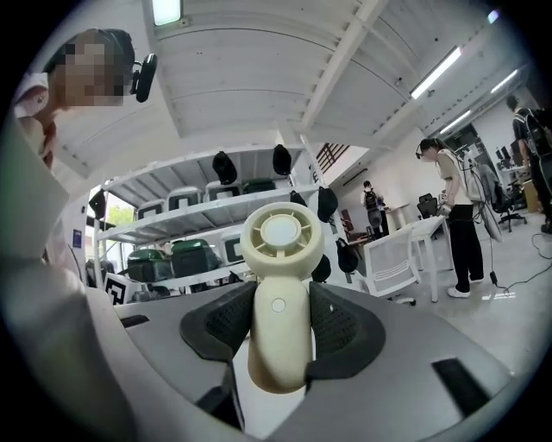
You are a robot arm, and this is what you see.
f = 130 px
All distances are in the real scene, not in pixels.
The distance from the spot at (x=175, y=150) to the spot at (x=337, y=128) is 2.795 m.
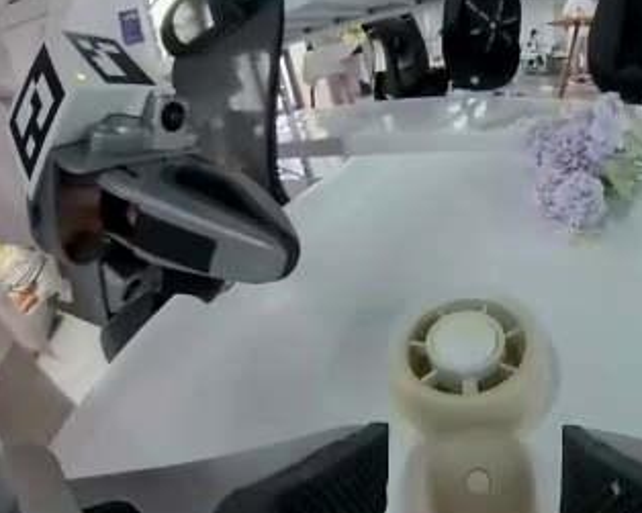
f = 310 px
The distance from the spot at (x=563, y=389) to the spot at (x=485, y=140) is 0.590 m.
